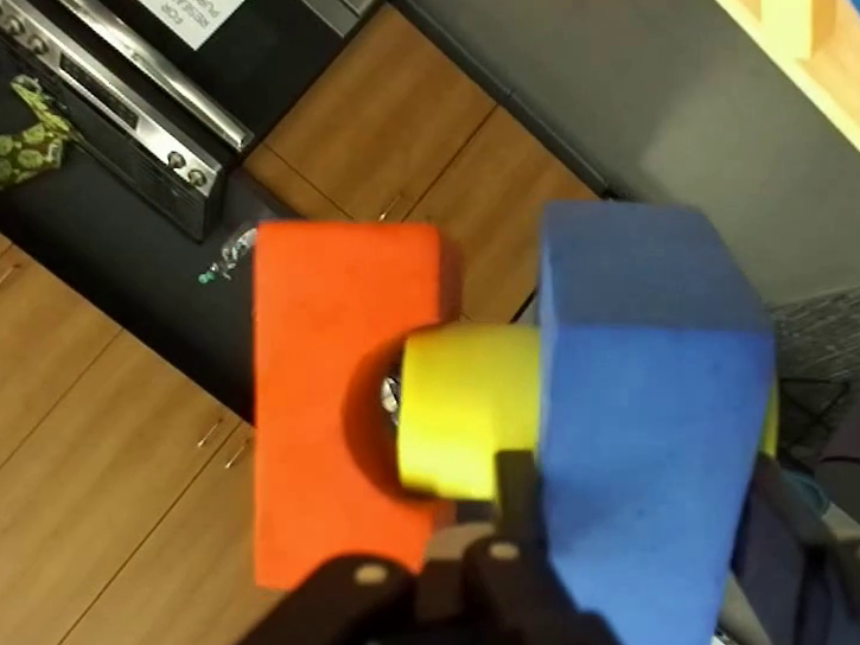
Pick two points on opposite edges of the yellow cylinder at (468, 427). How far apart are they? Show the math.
Actual size ~ 3.5 cm
Endpoints: (468, 323), (468, 498)
Size in pixels = 498 - 323 = 175 px
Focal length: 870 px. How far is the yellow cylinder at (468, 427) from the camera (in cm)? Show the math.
Depth = focal length * actual size / size in pixels = 870 * 3.5 / 175 = 17.4 cm
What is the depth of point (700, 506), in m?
0.154
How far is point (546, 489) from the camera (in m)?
0.153
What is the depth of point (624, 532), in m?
0.156
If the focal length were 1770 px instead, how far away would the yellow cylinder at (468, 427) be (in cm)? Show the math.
Depth = focal length * actual size / size in pixels = 1770 * 3.5 / 175 = 35.4 cm
